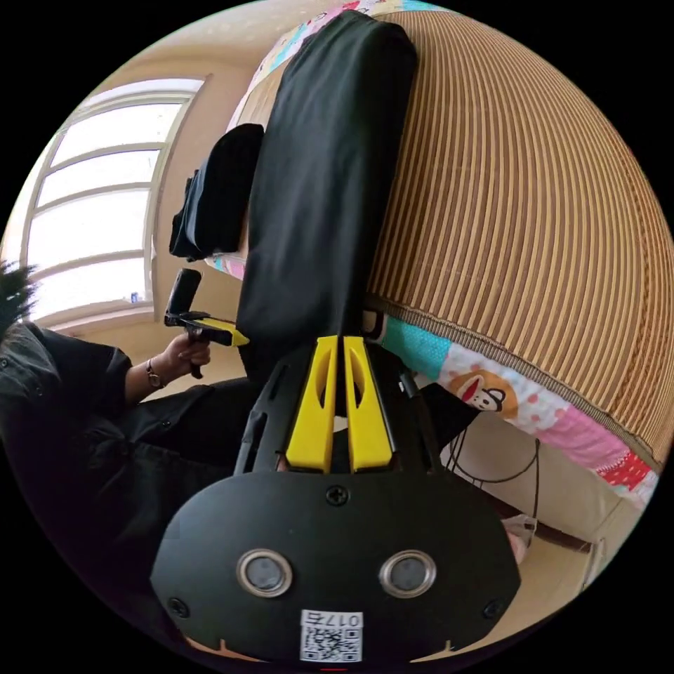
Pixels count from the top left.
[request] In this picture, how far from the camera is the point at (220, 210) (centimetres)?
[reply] ~29.5cm
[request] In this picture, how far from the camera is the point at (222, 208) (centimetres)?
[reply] ~29.3cm
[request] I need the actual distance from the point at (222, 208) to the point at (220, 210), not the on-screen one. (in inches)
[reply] ~0.3in
